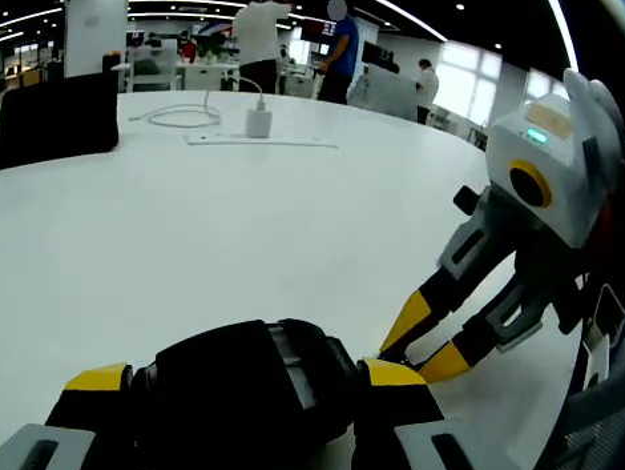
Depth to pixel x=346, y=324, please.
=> Somewhere near 19.6 centimetres.
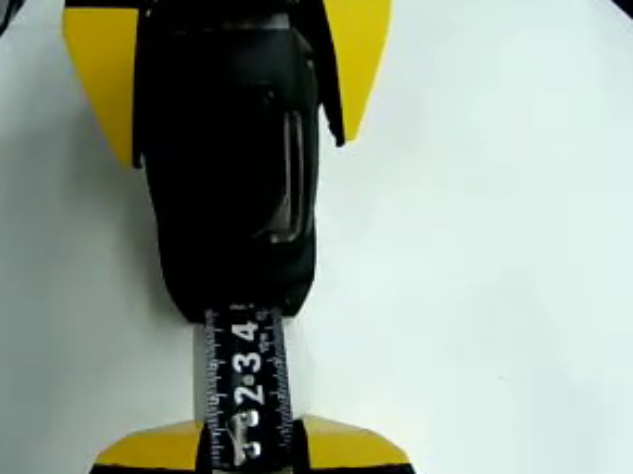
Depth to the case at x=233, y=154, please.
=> Somewhere near 10.3 centimetres.
